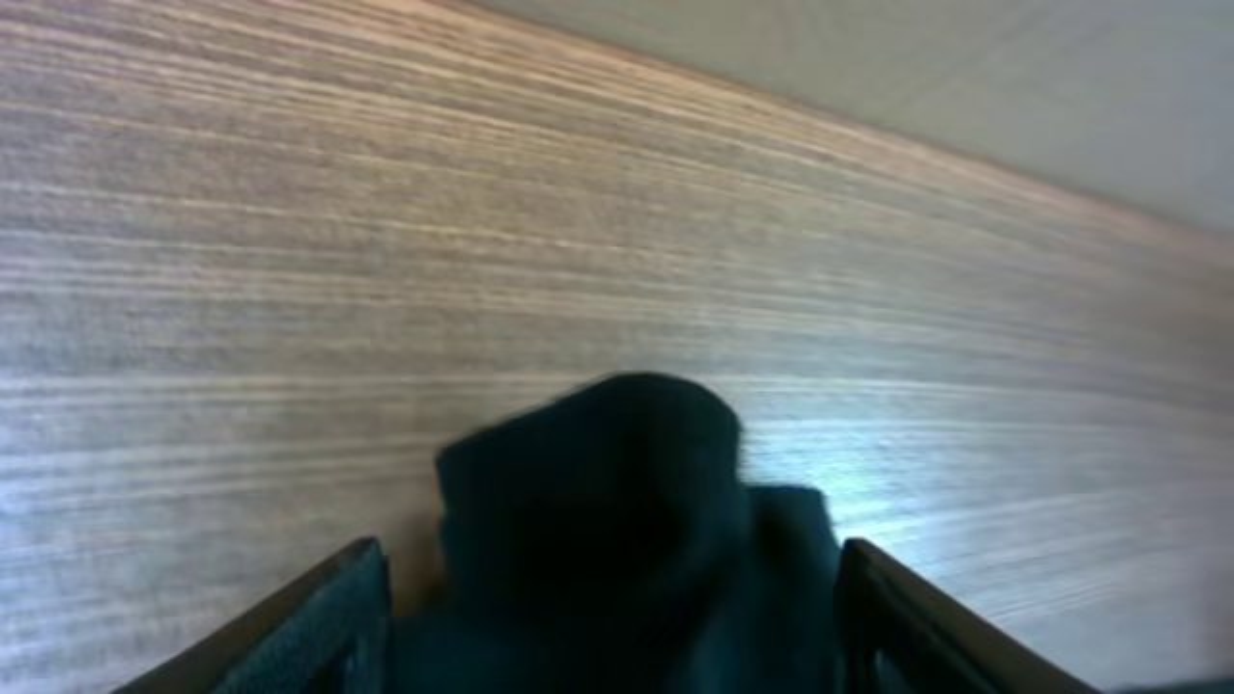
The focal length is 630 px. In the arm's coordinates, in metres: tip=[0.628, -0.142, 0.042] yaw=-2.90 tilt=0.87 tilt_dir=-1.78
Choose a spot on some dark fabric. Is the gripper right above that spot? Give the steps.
Dark fabric: pixel (641, 571)
Going straight down, the gripper lands at: (515, 559)
Offset right in the image: about 0.028 m
Offset up in the image: about -0.002 m
Image right, in the arm's axes = (cos(yaw), sin(yaw)) = (cos(-2.90), sin(-2.90)) = (-0.971, -0.239)
Image up, in the arm's axes = (-sin(yaw), cos(yaw)) = (0.239, -0.971)
Move = offset right * image right + offset up * image up = 0.028 * (-0.971, -0.239) + (-0.002) * (0.239, -0.971) = (-0.028, -0.005) m
Goal = tip + move = (0.628, -0.142) + (-0.028, -0.005) = (0.600, -0.147) m
Distance to move = sqrt((-0.028)^2 + (-0.005)^2) = 0.028 m
Lined up (within 0.02 m)? 0.028 >= 0.02, so no
